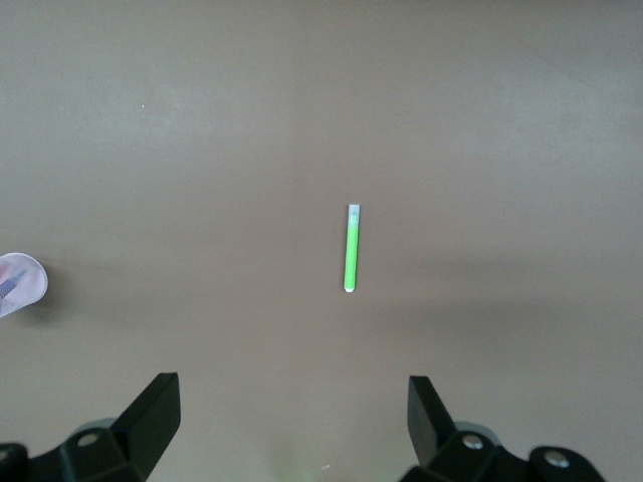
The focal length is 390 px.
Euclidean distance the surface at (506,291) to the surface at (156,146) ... 570 mm
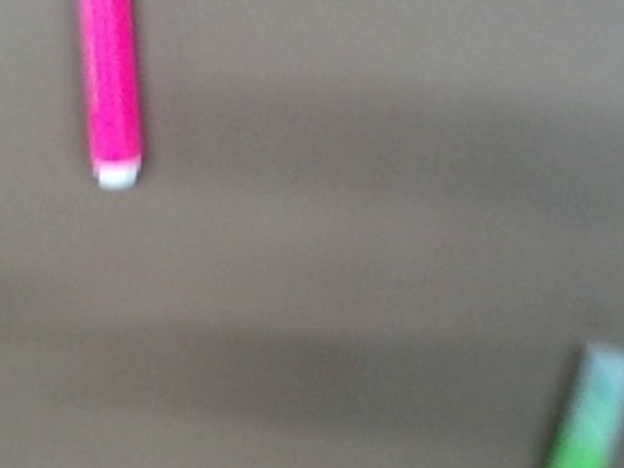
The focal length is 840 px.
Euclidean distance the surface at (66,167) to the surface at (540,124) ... 157 mm
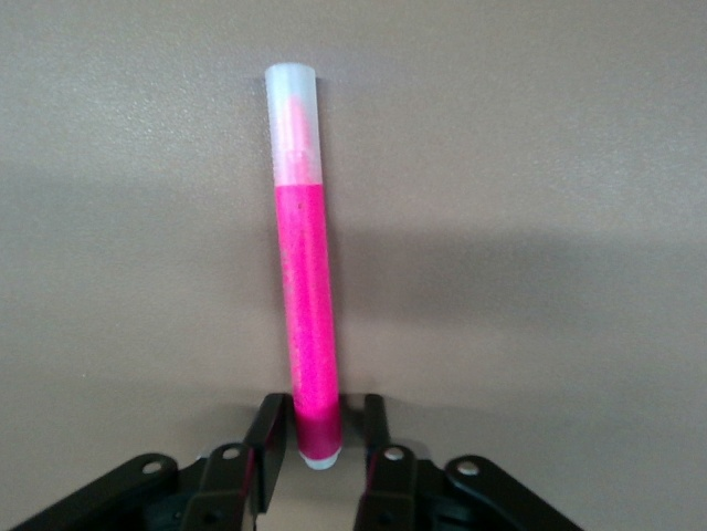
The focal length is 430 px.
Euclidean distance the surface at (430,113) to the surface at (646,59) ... 73 mm
